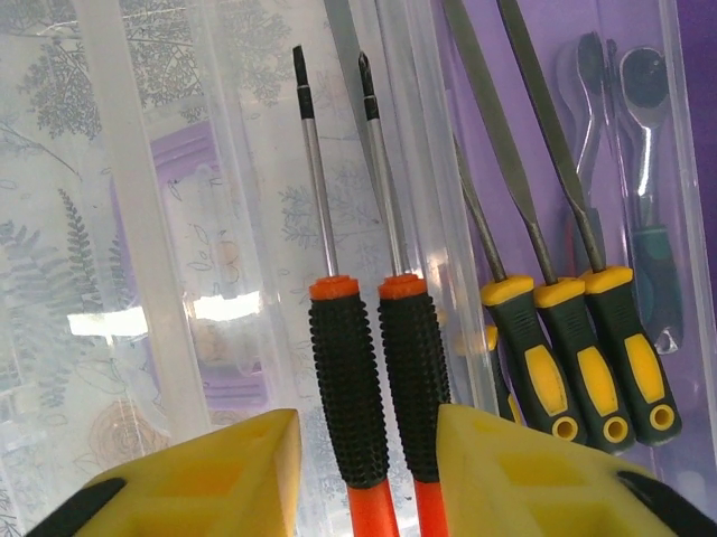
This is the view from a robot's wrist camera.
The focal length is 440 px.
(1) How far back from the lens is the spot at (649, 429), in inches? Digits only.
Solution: 5.4
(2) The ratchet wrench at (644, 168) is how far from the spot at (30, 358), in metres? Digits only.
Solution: 0.307
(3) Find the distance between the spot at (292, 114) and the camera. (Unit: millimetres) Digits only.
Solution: 204
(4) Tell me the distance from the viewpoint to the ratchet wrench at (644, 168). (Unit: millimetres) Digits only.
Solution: 216
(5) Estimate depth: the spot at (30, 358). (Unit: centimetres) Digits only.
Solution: 19.7
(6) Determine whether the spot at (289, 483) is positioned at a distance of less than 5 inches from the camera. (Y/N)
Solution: Y.
